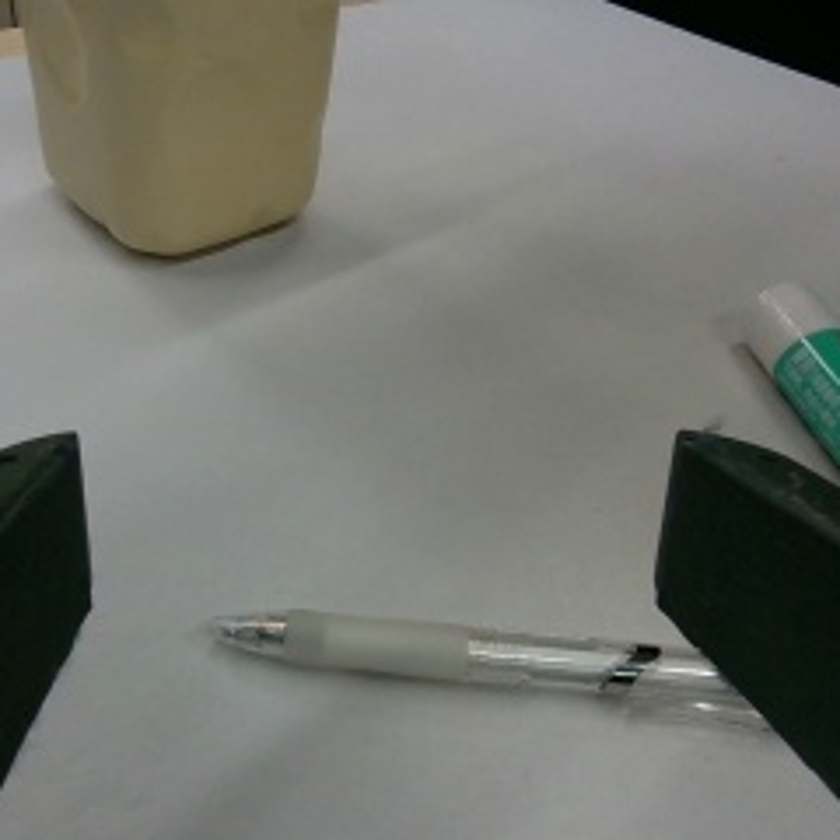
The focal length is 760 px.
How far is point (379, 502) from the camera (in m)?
0.199
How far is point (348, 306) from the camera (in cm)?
26.1
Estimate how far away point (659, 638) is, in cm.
17.8
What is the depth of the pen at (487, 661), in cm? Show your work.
Real size ≈ 1.2 cm
Edge pixels: (484, 685), (491, 630)
Size in the image = √((491 - 484)² + (685 - 630)²) = 55 px
Depth = focal length · real size / size in the image = 760 · 1.2 / 55 = 16.6 cm
